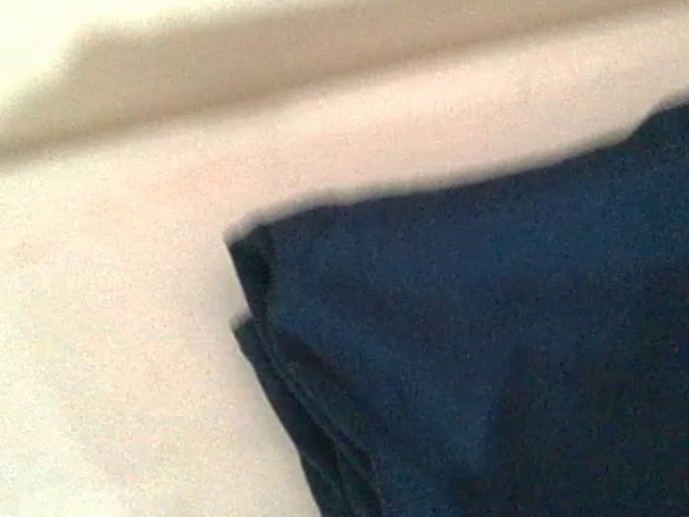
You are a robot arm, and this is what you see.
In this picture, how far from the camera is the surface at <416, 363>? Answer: 0.232 meters.
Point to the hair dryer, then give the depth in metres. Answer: No hair dryer in this image.
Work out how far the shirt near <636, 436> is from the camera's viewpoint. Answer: 0.232 meters.
